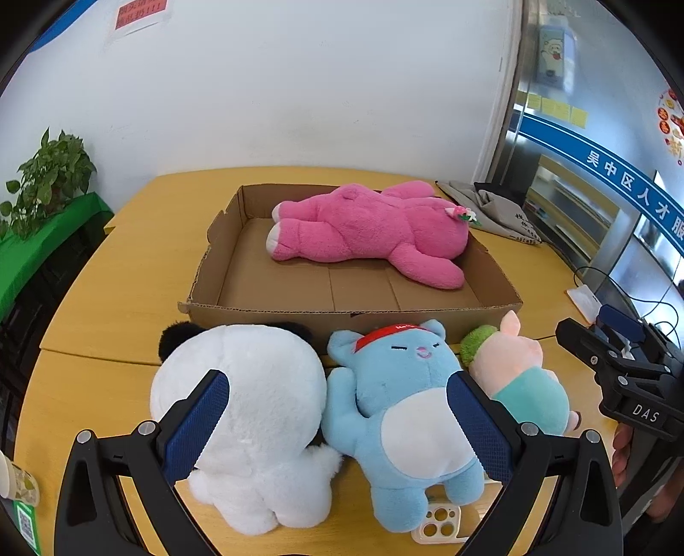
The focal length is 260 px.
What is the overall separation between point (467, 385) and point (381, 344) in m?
0.152

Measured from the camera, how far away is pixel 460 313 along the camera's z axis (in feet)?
0.977

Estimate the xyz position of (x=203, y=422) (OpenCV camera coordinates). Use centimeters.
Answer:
(-5.2, 4.8, 8.3)

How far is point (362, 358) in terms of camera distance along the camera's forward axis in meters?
0.247

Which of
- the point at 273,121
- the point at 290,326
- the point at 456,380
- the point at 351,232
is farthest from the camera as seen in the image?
the point at 273,121

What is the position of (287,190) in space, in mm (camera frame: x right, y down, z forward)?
(-105, -210, 495)

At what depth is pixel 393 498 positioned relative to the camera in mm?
165

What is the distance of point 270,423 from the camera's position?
0.163 m

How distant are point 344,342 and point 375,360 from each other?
52 mm

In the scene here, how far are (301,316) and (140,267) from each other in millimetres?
364

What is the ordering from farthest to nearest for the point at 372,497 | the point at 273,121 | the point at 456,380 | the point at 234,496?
the point at 273,121, the point at 372,497, the point at 234,496, the point at 456,380

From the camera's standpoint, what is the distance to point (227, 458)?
0.479 ft

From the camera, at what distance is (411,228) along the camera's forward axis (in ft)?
1.386

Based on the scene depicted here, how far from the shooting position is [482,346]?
0.288 m

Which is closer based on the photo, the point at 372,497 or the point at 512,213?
the point at 372,497

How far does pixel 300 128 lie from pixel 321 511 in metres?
0.958

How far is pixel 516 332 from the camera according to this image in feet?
0.921

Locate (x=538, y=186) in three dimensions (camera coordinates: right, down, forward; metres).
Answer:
(0.786, -0.428, 0.759)

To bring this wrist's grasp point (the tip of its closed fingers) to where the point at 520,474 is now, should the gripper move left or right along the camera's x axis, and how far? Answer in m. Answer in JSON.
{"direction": "right", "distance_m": 0.049}

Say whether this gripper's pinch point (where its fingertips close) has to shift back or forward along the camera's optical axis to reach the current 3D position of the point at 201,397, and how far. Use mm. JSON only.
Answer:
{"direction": "back", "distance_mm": 45}

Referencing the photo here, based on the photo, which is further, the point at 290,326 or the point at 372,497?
the point at 290,326

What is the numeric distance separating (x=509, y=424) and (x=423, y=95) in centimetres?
101.5

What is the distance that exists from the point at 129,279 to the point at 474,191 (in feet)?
3.427

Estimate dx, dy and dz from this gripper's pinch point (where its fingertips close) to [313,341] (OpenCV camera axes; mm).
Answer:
(-28, 17, 158)

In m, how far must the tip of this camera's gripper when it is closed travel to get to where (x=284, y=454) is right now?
0.097

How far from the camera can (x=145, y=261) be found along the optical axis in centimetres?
40.0

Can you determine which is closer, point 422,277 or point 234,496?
point 234,496
